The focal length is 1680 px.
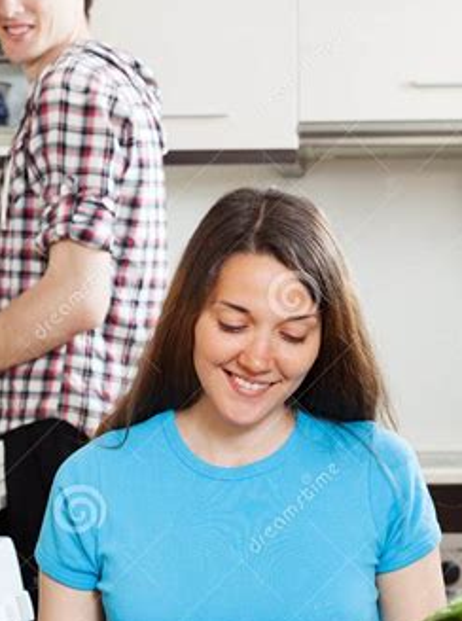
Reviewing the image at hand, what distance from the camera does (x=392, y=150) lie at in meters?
3.54

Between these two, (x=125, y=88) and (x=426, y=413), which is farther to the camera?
(x=426, y=413)

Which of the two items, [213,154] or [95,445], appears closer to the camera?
[95,445]

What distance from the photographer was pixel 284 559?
1815mm

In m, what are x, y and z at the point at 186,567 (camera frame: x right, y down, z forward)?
(-0.05, 0.28, 1.80)

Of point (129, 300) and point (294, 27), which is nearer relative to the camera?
point (129, 300)

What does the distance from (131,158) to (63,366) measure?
34 centimetres

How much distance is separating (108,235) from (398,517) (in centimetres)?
81

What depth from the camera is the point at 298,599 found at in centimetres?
180

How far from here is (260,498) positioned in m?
1.85

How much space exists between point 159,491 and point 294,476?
152mm

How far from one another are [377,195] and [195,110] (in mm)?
545

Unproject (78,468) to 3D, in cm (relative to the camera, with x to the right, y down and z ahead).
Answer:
(-17, 18, 185)

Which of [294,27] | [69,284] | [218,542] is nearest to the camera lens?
[218,542]

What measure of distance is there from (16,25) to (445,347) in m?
1.39

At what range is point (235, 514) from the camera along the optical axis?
1.84 metres

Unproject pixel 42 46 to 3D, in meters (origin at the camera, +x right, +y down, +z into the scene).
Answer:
(-0.30, -0.42, 2.68)

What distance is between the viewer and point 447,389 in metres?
3.66

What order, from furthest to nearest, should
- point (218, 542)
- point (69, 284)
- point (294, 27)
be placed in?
1. point (294, 27)
2. point (69, 284)
3. point (218, 542)

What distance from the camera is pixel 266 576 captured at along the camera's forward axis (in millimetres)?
1802

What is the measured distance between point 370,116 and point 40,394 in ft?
3.46

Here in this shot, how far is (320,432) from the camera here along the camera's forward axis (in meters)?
1.91

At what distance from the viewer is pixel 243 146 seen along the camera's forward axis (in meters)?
3.34
